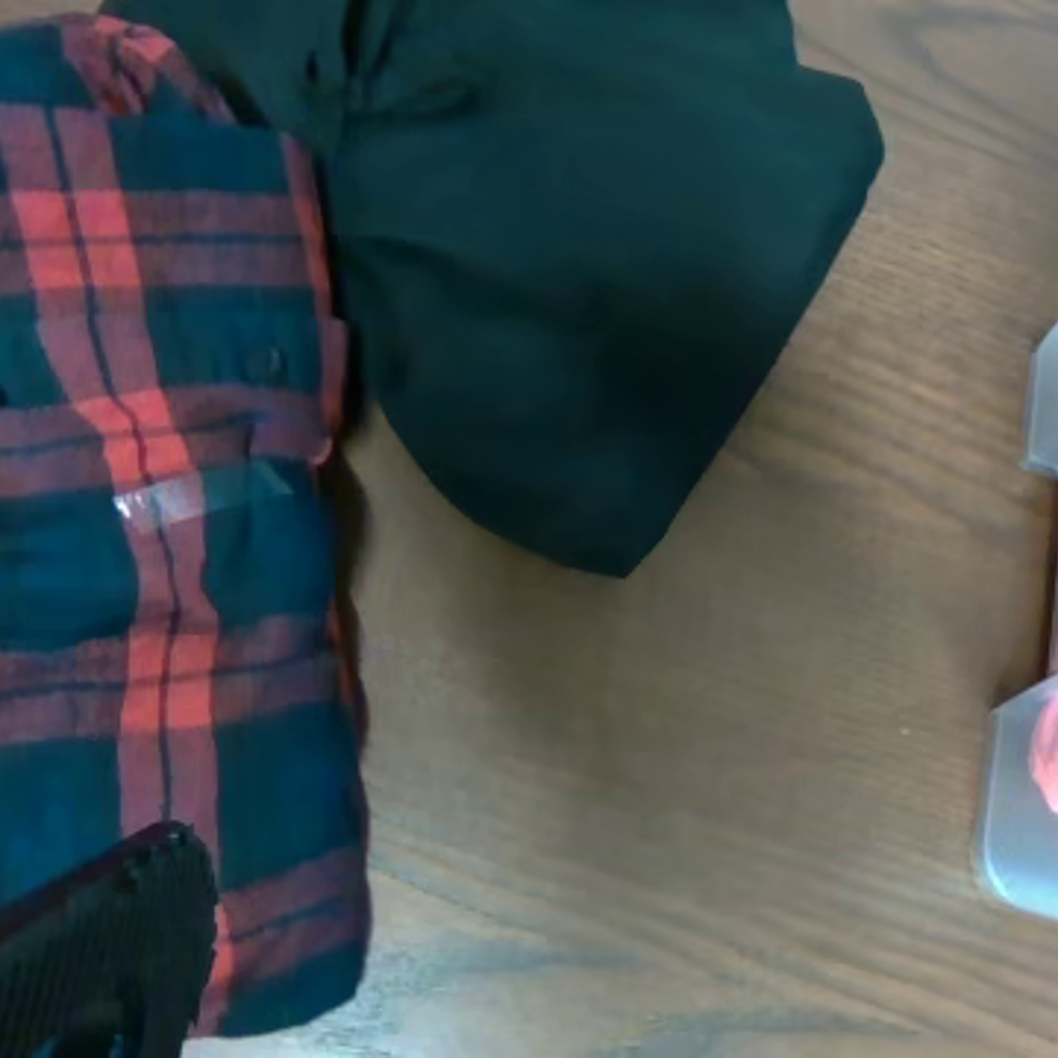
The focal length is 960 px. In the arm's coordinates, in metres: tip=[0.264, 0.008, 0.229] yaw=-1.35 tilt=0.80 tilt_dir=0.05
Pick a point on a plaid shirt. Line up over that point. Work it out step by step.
Plaid shirt: pixel (24, 333)
Going straight down, the gripper lands at: (518, 862)
Offset right in the image ~ -0.150 m
Offset up in the image ~ 0.140 m
Image right, in the arm's axes = (cos(yaw), sin(yaw)) = (cos(-1.35), sin(-1.35)) = (0.219, -0.976)
Image up, in the arm's axes = (-sin(yaw), cos(yaw)) = (0.976, 0.219)
Move = offset right * image right + offset up * image up = -0.150 * (0.219, -0.976) + 0.140 * (0.976, 0.219) = (0.104, 0.177) m
Goal = tip + move = (0.264, 0.008) + (0.104, 0.177) = (0.368, 0.185) m
Distance to move = sqrt(0.104**2 + 0.177**2) = 0.205 m
Already lined up (within 0.02 m)? 0.205 >= 0.02, so no
